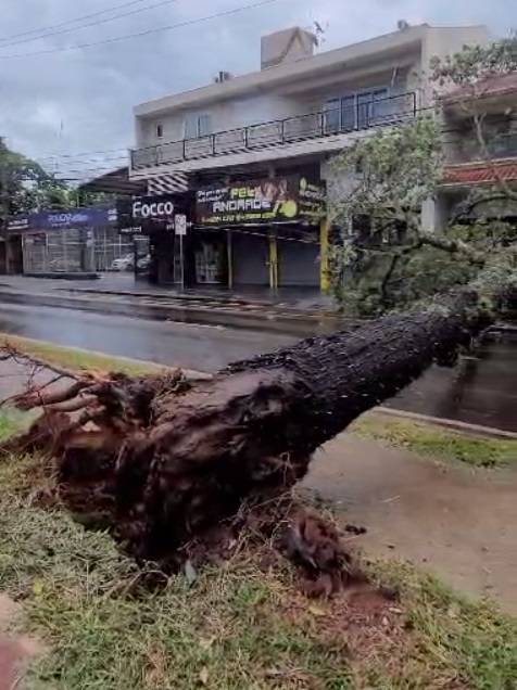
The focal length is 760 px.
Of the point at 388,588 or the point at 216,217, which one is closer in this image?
the point at 388,588

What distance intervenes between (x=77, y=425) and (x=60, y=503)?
1.51ft

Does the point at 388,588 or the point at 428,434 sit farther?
the point at 428,434

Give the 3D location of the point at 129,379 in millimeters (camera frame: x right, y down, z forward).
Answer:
(-744, 198, 4418)

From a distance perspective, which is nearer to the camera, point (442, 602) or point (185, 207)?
point (442, 602)

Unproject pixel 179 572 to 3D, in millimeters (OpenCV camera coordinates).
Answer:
(-363, 1049, 3521)

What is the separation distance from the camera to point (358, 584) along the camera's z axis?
3.39 meters

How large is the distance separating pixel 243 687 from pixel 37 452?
2829 millimetres

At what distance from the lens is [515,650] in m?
3.05

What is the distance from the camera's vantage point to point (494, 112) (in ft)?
61.0

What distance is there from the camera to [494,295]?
6.82 metres

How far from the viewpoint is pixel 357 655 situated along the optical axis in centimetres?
292

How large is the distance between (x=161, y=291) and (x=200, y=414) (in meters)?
26.0

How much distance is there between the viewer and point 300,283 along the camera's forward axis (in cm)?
3053

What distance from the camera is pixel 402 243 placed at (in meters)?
9.78

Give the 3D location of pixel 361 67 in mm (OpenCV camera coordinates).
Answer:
(3525, -9531, 26234)

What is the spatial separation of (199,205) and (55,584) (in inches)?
1040

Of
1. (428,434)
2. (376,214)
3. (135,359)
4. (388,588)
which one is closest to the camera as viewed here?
(388,588)

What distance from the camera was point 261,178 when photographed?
28.7 metres

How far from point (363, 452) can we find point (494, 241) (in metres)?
3.63

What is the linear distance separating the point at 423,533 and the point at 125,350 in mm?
9742

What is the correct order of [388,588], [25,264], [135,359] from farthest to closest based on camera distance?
[25,264] → [135,359] → [388,588]

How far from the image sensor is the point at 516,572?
414 cm
